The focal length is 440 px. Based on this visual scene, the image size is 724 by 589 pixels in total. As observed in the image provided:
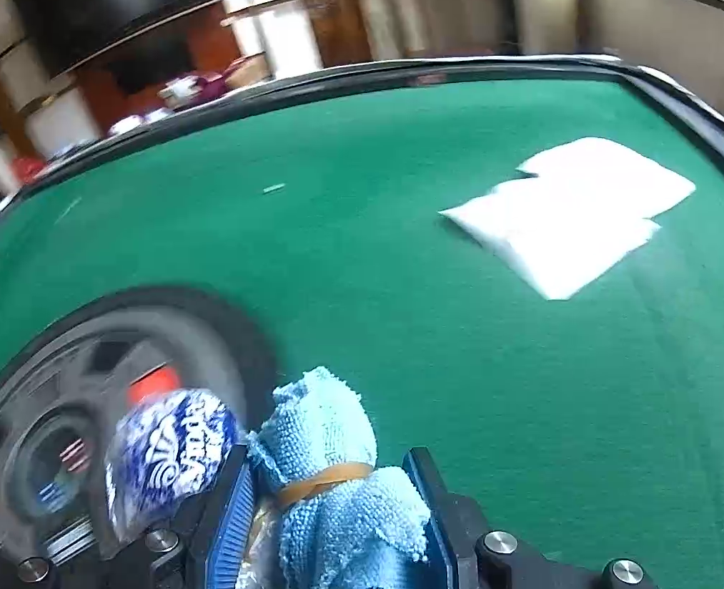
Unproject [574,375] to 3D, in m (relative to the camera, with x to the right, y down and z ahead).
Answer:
(0.073, 0.025, 0.138)

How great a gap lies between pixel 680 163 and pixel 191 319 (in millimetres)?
310

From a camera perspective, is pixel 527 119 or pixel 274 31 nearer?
pixel 527 119

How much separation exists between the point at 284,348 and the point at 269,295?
0.115ft

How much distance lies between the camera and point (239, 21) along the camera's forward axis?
1839mm

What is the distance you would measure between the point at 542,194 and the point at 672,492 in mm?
158

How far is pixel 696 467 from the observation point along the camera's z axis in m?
0.10

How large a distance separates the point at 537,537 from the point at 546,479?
0.060 ft

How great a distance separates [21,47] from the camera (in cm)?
171.6

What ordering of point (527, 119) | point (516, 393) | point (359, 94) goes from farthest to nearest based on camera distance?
point (359, 94), point (527, 119), point (516, 393)

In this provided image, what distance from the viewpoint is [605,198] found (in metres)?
0.20

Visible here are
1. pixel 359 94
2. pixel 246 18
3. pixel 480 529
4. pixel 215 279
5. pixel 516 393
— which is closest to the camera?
pixel 480 529

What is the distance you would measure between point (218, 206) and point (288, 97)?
20.1 centimetres

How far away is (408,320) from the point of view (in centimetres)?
17.0

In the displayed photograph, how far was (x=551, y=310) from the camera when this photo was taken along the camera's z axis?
0.16 metres

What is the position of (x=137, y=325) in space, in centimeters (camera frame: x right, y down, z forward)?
(-11.2, 1.3, 20.0)

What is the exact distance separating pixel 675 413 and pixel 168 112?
2.50 meters

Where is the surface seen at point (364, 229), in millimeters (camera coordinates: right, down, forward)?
(1, -33, 221)

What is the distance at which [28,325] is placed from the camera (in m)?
0.23

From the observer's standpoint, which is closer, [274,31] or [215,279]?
[215,279]

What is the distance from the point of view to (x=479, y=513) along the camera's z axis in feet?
0.28

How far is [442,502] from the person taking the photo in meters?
0.09

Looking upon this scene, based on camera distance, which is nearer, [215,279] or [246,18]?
[215,279]
